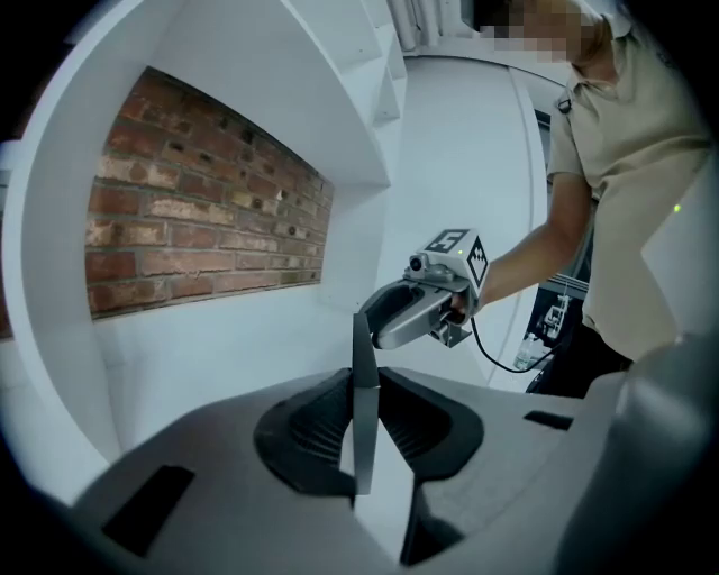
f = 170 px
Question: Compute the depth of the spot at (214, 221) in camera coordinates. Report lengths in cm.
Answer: 33

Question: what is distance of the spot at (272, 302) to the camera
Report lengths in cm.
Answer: 46

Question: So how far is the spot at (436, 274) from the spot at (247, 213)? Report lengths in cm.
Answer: 51

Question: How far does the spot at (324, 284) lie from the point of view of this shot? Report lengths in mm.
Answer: 715

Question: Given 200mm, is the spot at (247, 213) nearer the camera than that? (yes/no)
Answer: no

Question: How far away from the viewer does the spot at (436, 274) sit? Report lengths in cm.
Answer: 20

